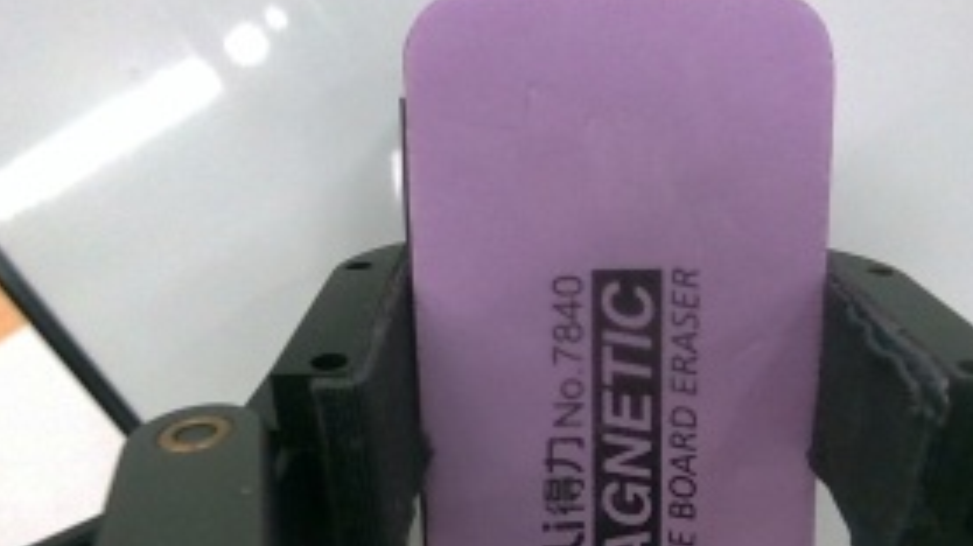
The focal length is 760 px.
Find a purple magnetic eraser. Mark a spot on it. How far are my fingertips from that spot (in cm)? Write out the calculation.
Where the fingertips would meet: pixel (597, 345), depth ≈ 10.8 cm
Purple magnetic eraser: pixel (617, 127), depth ≈ 9.0 cm
Forward = object depth - fingertip depth = 9.0 - 10.8 = -1.8 cm
Right of the fingertips ≈ 0.2 cm
Down from the fingertips ≈ -2.5 cm
Total distance = sqrt(forward^2 + right^2 + down^2) = sqrt((-1.8)^2 + 0.2^2 + (-2.5)^2) = 3.1 cm
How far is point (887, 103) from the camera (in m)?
0.129
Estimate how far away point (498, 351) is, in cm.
9.5
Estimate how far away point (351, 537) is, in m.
0.081
